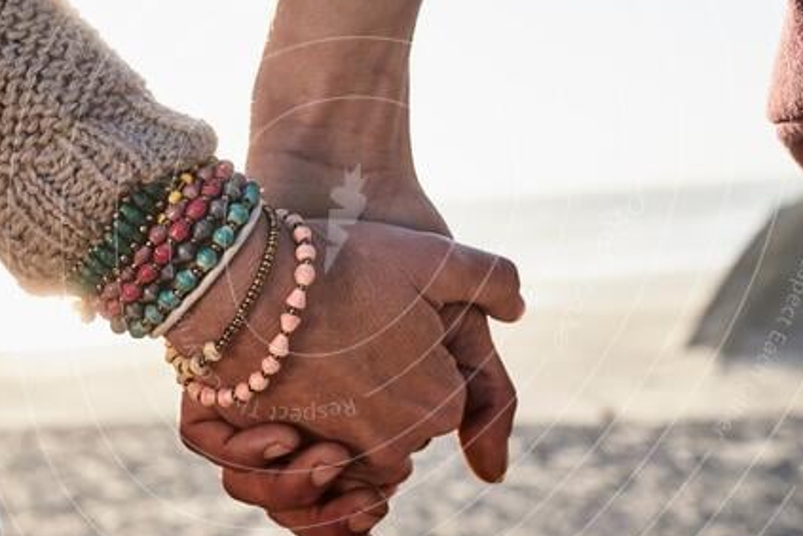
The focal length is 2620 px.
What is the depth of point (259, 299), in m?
0.95
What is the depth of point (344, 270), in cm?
99.6
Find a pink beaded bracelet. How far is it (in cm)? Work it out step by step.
Location: (281, 333)
Edges: (226, 407), (312, 232)
Apparent size = sqrt((312 - 226)^2 + (407 - 232)^2) = 195 px
Actual size: about 7.2 cm
Depth = focal length * actual size / apparent size = 2620 * 7.2 / 195 = 96.7 cm
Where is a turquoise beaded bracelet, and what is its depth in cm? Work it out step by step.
Location: (164, 246)
Edges: (88, 318), (242, 175)
Apparent size = sqrt((242 - 88)^2 + (318 - 175)^2) = 210 px
Actual size: about 7.3 cm
Depth = focal length * actual size / apparent size = 2620 * 7.3 / 210 = 91.1 cm
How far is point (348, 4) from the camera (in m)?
1.08
